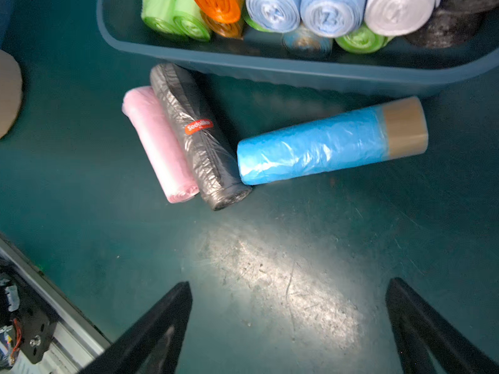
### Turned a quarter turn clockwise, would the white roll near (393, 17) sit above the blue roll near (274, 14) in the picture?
no

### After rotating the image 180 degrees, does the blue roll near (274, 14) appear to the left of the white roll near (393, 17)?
no

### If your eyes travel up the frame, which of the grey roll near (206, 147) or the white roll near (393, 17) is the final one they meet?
the white roll

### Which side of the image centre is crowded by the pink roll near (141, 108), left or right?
left

